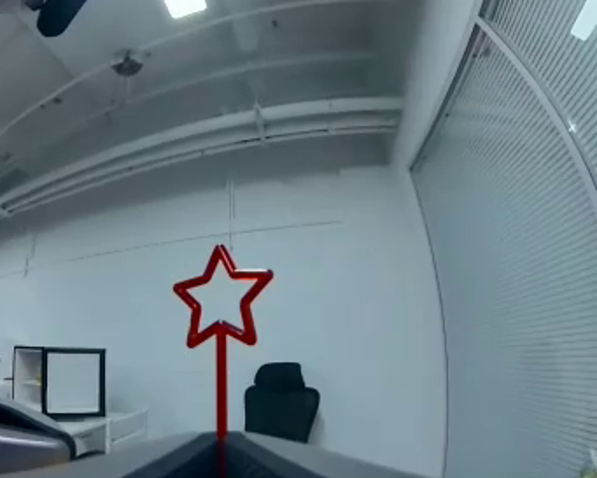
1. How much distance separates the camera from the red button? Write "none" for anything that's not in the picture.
none
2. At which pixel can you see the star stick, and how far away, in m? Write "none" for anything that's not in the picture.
(x=221, y=302), 1.9 m
